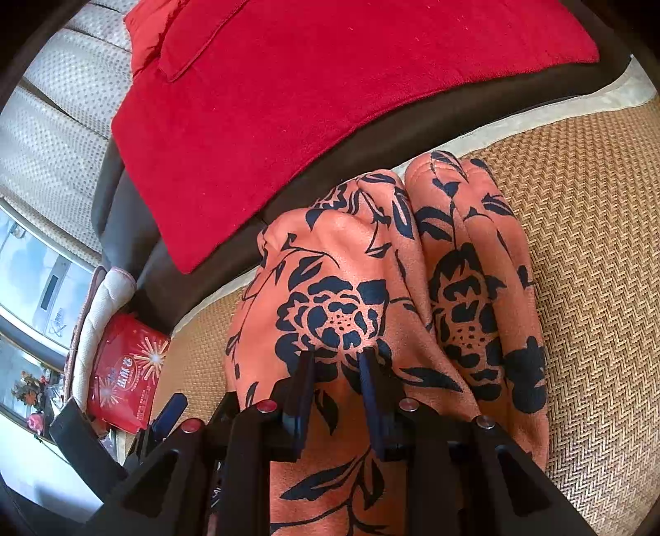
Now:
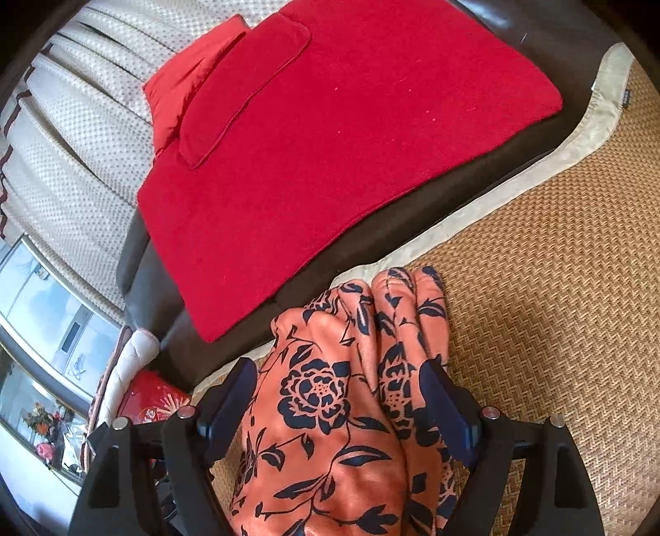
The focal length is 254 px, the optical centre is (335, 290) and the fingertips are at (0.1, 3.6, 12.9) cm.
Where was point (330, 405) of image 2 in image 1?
[357, 348]
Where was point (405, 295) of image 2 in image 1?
[462, 182]
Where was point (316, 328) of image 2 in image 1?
[327, 233]
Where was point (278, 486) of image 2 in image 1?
[287, 478]
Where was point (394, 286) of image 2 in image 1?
[443, 171]
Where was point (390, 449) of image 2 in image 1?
[469, 419]
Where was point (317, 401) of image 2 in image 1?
[337, 341]
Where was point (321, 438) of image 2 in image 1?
[348, 397]
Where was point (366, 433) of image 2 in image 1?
[424, 394]
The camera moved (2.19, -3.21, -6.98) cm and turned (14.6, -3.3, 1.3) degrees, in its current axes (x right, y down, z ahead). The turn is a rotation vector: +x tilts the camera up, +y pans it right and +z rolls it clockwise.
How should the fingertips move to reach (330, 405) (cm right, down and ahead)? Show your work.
In image 1: (357, 348)
Lens distortion: small
Corrected for the turn = (357, 348) rotated by (-14.6, 3.3, -1.3) degrees = (377, 422)
Disparity in x = 377 - 330 = 47 px
Pixels from centre = 377 - 335 = 42 px
Depth = (focal length · move right - pixels from centre · move ahead) / disparity = (254 · 2.19 - 42 · (-6.98)) / 47 = (556.26 - (-293.16)) / 47 = 849.42 / 47 = 18.1 cm
Right of the camera ≈ -0.4 cm
Down from the camera ≈ 8.9 cm
From the fingertips = (right, down, depth) - fingertips = (-0.4, 8.9, 18.1) - (0.1, 3.6, 12.9) = (-0.5, 5.3, 5.2) cm
Would the fingertips close on that exact spot? no
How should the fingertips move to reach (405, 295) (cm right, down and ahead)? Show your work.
In image 1: (462, 182)
Lens distortion: too large to triangulate
Depth by eye ≈ 19.4 cm
Right of the camera ≈ 5.5 cm
Down from the camera ≈ 0.5 cm
From the fingertips = (right, down, depth) - fingertips = (5.5, 0.5, 19.4) - (0.1, 3.6, 12.9) = (5.4, -3.1, 6.5) cm
Would the fingertips close on that exact spot? no
